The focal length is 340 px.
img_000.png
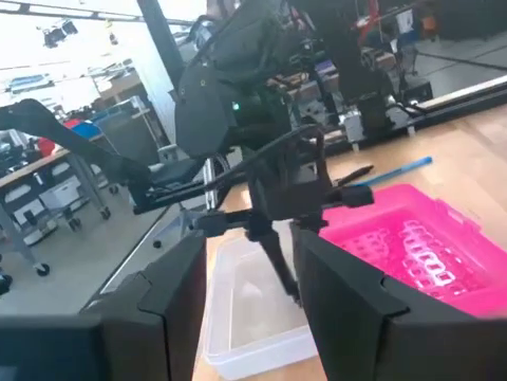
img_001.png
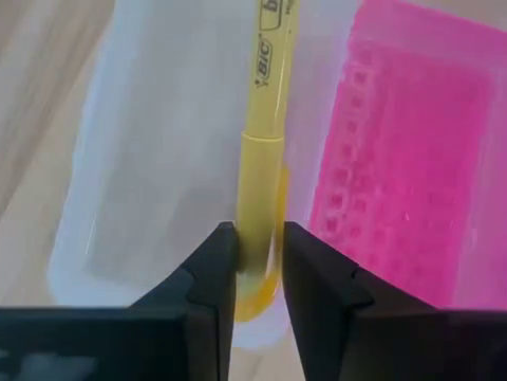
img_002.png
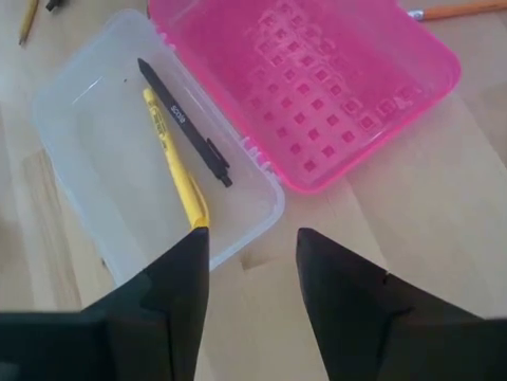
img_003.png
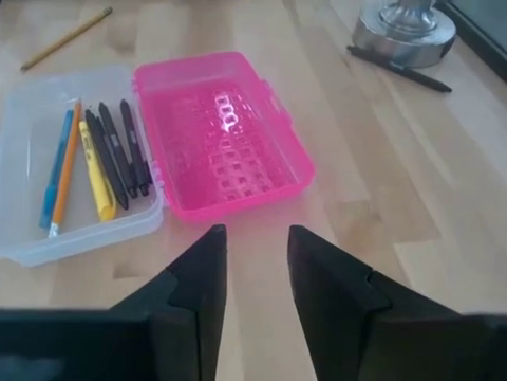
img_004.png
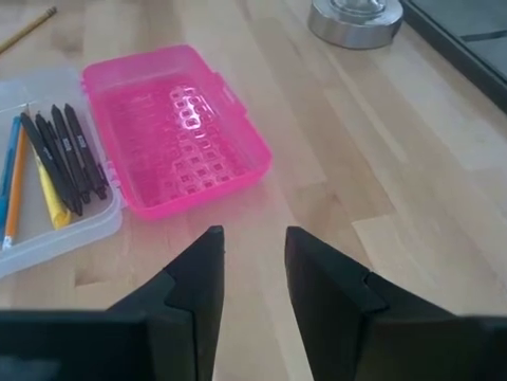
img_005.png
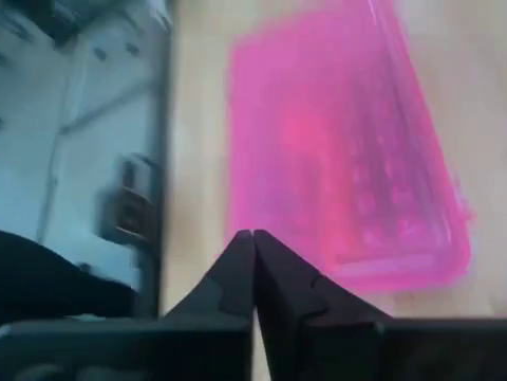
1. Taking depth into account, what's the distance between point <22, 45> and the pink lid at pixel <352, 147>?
3.65 m
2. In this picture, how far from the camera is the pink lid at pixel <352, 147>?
0.26 m
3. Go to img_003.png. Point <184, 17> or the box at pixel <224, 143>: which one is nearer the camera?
the box at pixel <224, 143>
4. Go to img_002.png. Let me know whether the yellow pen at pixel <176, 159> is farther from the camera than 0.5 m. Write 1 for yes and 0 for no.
0
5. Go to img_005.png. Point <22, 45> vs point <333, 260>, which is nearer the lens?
point <333, 260>
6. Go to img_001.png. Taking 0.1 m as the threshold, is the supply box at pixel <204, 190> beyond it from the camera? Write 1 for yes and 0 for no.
1
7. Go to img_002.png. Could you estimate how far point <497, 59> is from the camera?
0.25 m
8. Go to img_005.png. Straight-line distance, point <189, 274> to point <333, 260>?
0.13 m
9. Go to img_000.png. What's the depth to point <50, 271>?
3.37 m
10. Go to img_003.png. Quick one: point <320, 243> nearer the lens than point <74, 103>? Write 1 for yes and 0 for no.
1
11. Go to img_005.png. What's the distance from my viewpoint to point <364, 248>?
0.23 m
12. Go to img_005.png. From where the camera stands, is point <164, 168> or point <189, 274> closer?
point <189, 274>
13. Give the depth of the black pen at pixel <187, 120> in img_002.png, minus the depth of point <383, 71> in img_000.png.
-0.40 m
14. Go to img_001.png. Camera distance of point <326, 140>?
0.23 m
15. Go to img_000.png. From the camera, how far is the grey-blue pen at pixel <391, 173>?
0.58 m
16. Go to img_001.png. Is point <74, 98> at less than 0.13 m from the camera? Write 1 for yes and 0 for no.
0
